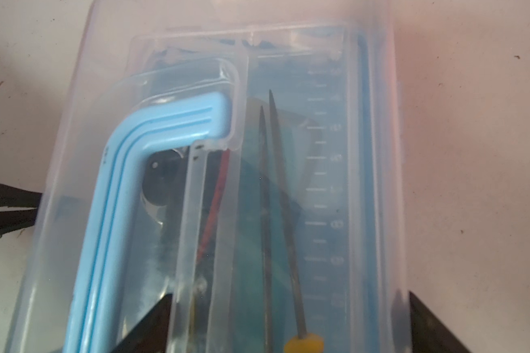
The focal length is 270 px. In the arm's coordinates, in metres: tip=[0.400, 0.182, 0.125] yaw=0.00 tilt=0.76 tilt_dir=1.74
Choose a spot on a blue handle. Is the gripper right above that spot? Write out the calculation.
Blue handle: pixel (107, 231)
Going straight down, the gripper lands at: (303, 270)
Offset right in the picture ≈ -0.066 m
Offset up in the picture ≈ 0.024 m
Picture right, in the arm's axes = (cos(yaw), sin(yaw)) = (cos(0.00), sin(0.00)) = (1.000, 0.000)
Picture up, in the arm's axes = (-sin(yaw), cos(yaw)) = (0.000, 1.000)
Move = offset right × picture right + offset up × picture up = -0.066 × (1.000, 0.000) + 0.024 × (0.000, 1.000) = (-0.066, 0.024) m
Target = tip + move = (0.400, 0.182) + (-0.066, 0.024) = (0.334, 0.206) m
Distance to move = √((-0.066)² + 0.024²) = 0.070 m
Lined up (within 0.02 m)? 0.070 ≥ 0.02, so no
